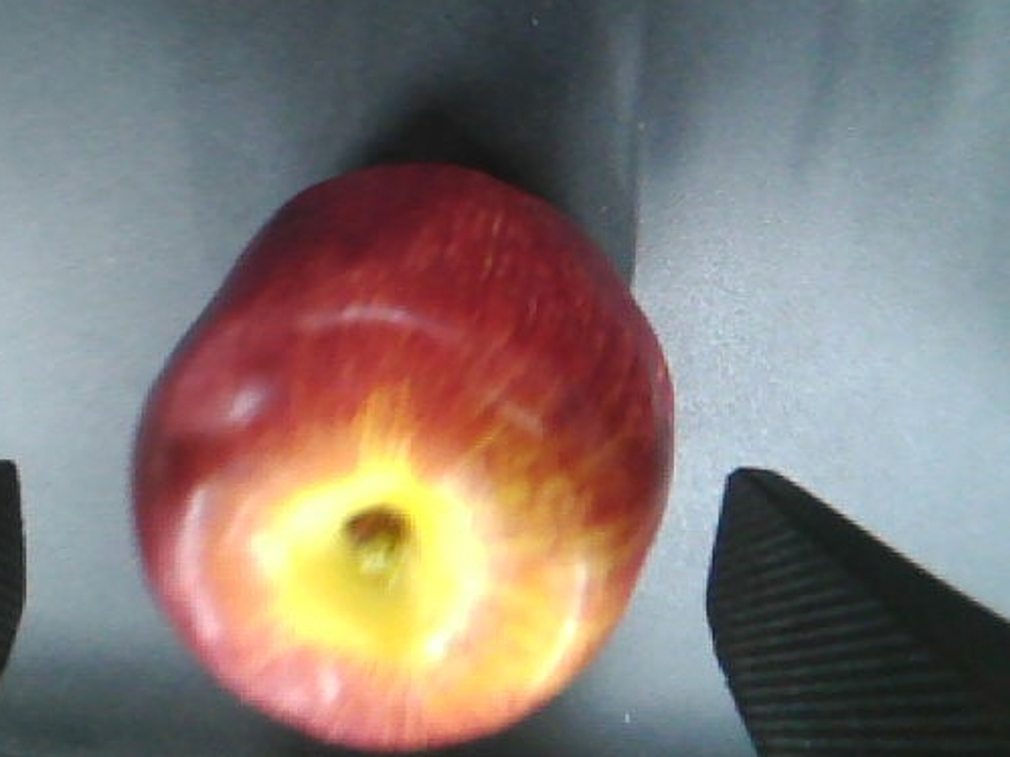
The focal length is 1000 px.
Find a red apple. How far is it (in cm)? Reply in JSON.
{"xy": [403, 446], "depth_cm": 11.8}
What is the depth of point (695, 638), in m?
0.209
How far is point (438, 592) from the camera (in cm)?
12.5
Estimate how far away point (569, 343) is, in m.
0.124
